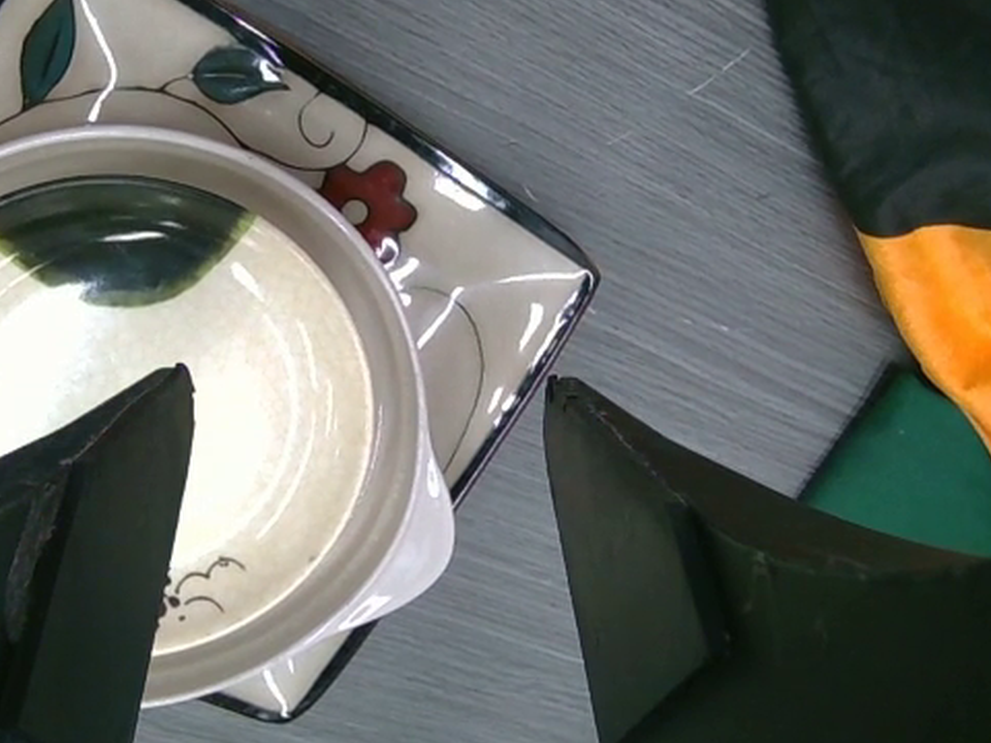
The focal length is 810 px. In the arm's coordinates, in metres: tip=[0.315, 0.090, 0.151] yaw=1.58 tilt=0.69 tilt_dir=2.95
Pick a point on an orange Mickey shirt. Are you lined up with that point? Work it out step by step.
Orange Mickey shirt: pixel (936, 9)
Where the gripper would land, going straight down: (319, 293)
Offset right in the picture ≈ 0.187 m
Offset up in the picture ≈ 0.086 m
Picture right, in the arm's axes = (cos(yaw), sin(yaw)) = (cos(1.58), sin(1.58)) = (-0.009, 1.000)
Picture up, in the arm's axes = (-sin(yaw), cos(yaw)) = (-1.000, -0.009)
Move = offset right × picture right + offset up × picture up = 0.187 × (-0.009, 1.000) + 0.086 × (-1.000, -0.009) = (-0.088, 0.186) m
Goal = tip + move = (0.315, 0.090) + (-0.088, 0.186) = (0.227, 0.276) m
Length of the move = √((-0.088)² + 0.186²) = 0.206 m
Lined up (within 0.02 m)? 0.206 ≥ 0.02, so no
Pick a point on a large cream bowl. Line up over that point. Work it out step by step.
Large cream bowl: pixel (27, 360)
Where the gripper would land, going straight down: (319, 293)
Offset right in the picture ≈ -0.088 m
Offset up in the picture ≈ -0.020 m
Picture right, in the arm's axes = (cos(yaw), sin(yaw)) = (cos(1.58), sin(1.58)) = (-0.009, 1.000)
Picture up, in the arm's axes = (-sin(yaw), cos(yaw)) = (-1.000, -0.009)
Move = offset right × picture right + offset up × picture up = -0.088 × (-0.009, 1.000) + (-0.020) × (-1.000, -0.009) = (0.021, -0.088) m
Goal = tip + move = (0.315, 0.090) + (0.021, -0.088) = (0.336, 0.002) m
Length of the move = √(0.021² + (-0.088)²) = 0.090 m
Lined up before the move (within 0.02 m)? 0.090 ≥ 0.02, so no
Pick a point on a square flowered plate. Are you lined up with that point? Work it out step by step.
Square flowered plate: pixel (502, 256)
Where the gripper would land, going straight down: (319, 293)
Offset right in the picture ≈ 0.063 m
Offset up in the picture ≈ 0.006 m
Picture right, in the arm's axes = (cos(yaw), sin(yaw)) = (cos(1.58), sin(1.58)) = (-0.009, 1.000)
Picture up, in the arm's axes = (-sin(yaw), cos(yaw)) = (-1.000, -0.009)
Move = offset right × picture right + offset up × picture up = 0.063 × (-0.009, 1.000) + 0.006 × (-1.000, -0.009) = (-0.007, 0.063) m
Goal = tip + move = (0.315, 0.090) + (-0.007, 0.063) = (0.308, 0.153) m
Length of the move = √((-0.007)² + 0.063²) = 0.063 m
Lined up (within 0.02 m)? 0.063 ≥ 0.02, so no
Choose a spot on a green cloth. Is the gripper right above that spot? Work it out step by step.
Green cloth: pixel (925, 463)
Where the gripper would land, going straight down: (319, 293)
Offset right in the picture ≈ 0.241 m
Offset up in the picture ≈ -0.079 m
Picture right, in the arm's axes = (cos(yaw), sin(yaw)) = (cos(1.58), sin(1.58)) = (-0.009, 1.000)
Picture up, in the arm's axes = (-sin(yaw), cos(yaw)) = (-1.000, -0.009)
Move = offset right × picture right + offset up × picture up = 0.241 × (-0.009, 1.000) + (-0.079) × (-1.000, -0.009) = (0.077, 0.242) m
Goal = tip + move = (0.315, 0.090) + (0.077, 0.242) = (0.392, 0.332) m
Length of the move = √(0.077² + 0.242²) = 0.254 m
Lined up (within 0.02 m)? 0.254 ≥ 0.02, so no
